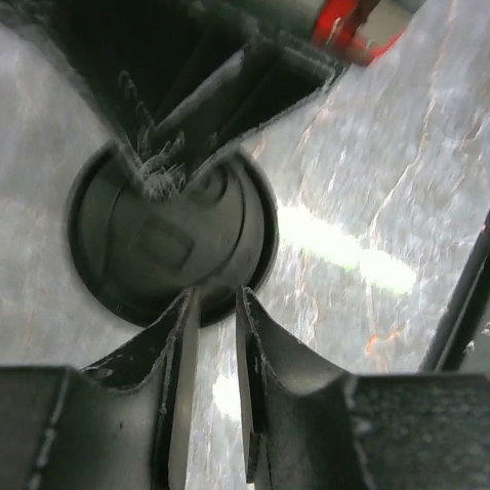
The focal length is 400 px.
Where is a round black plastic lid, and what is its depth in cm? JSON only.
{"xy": [139, 250], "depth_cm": 15.4}
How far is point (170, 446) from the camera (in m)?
0.091
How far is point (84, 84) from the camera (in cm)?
8.4
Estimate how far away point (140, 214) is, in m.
0.154
